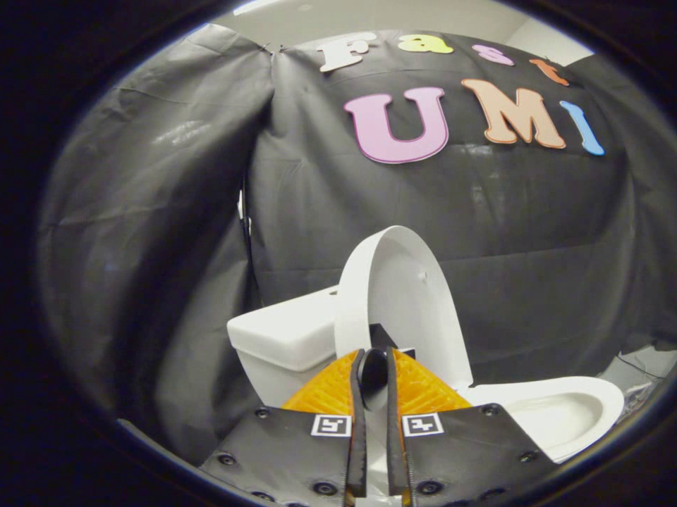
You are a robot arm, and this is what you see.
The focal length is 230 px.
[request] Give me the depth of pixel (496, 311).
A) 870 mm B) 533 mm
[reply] B)
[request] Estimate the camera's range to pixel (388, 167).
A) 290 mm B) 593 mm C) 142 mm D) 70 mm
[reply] B)
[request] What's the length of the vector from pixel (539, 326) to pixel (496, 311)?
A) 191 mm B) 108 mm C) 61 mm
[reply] A)
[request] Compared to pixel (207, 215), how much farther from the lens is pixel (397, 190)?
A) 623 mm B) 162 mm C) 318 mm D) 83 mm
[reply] D)
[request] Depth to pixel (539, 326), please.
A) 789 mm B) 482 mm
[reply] B)
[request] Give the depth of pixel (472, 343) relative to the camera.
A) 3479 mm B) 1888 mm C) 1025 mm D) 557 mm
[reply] D)
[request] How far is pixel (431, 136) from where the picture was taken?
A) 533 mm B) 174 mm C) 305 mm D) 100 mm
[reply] A)
